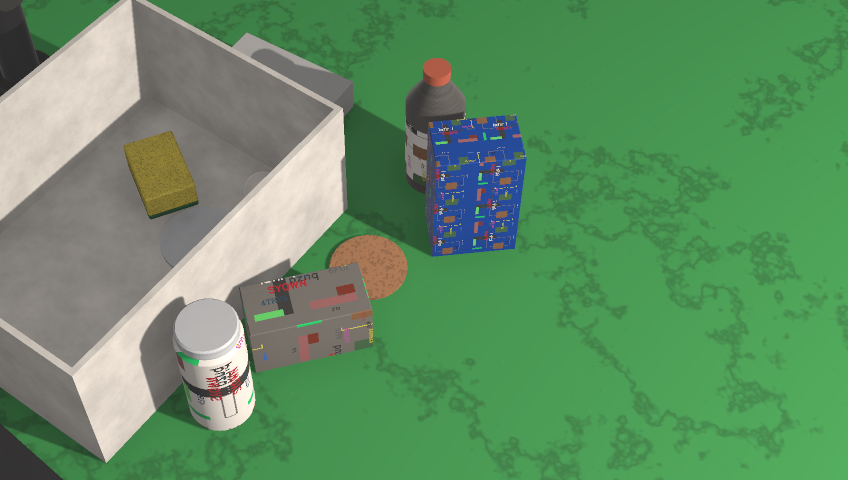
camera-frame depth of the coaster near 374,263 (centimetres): 143
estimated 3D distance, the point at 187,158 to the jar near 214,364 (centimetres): 39
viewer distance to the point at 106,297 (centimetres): 140
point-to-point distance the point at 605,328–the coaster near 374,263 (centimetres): 26
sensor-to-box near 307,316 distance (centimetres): 130
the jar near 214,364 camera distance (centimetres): 120
